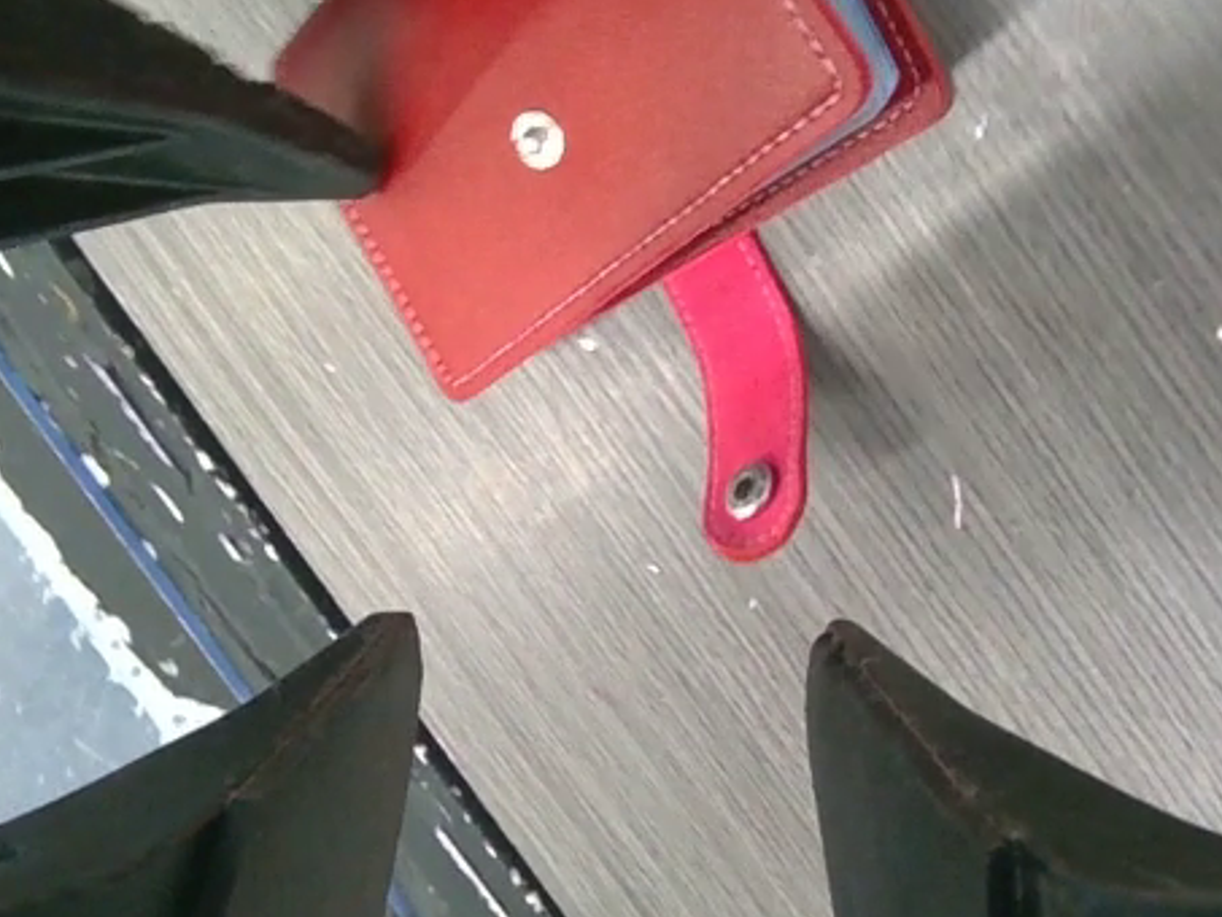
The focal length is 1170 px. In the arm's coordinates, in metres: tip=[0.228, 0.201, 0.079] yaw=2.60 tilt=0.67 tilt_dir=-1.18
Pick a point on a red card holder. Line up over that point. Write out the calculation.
Red card holder: pixel (581, 41)
Where the gripper would land: (783, 481)
Gap right in the picture ~ -0.032 m
Gap up in the picture ~ 0.066 m
Picture right, in the arm's axes = (cos(yaw), sin(yaw)) = (cos(2.60), sin(2.60)) = (-0.857, 0.516)
Picture up, in the arm's axes = (-sin(yaw), cos(yaw)) = (-0.516, -0.857)
Move = gap right * picture right + gap up * picture up = -0.032 * (-0.857, 0.516) + 0.066 * (-0.516, -0.857) = (-0.007, -0.073) m
Goal = tip + move = (0.228, 0.201) + (-0.007, -0.073) = (0.221, 0.128) m
Length of the move = sqrt((-0.007)**2 + (-0.073)**2) = 0.073 m
Lined up before the move (within 0.02 m)? 0.073 >= 0.02, so no
